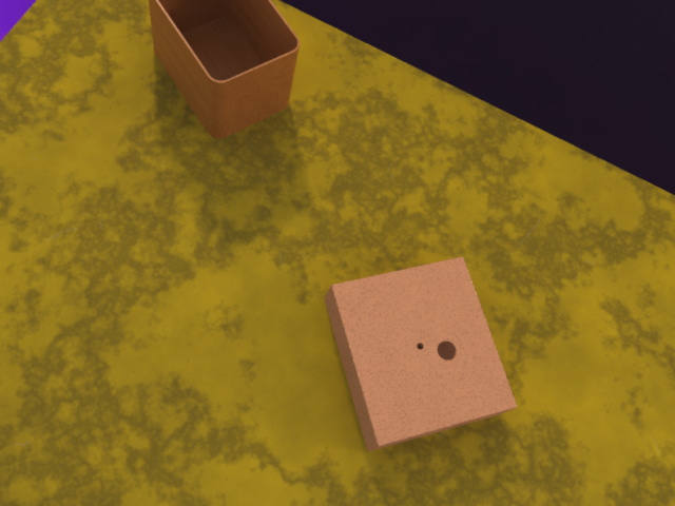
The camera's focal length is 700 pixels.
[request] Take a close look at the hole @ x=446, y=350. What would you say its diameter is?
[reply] 1.5cm
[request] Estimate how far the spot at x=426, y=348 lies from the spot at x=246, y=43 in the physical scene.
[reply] 31.8cm
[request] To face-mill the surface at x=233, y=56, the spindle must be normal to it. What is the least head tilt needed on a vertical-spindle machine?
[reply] 0 deg
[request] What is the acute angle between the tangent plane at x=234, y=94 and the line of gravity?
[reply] 0 deg
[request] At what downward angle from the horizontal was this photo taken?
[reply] 66 deg
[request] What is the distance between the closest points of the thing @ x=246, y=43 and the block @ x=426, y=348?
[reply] 16.3cm
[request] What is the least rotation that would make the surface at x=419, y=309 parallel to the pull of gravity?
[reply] 90 deg
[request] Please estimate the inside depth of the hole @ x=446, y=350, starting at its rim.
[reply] 1.1cm
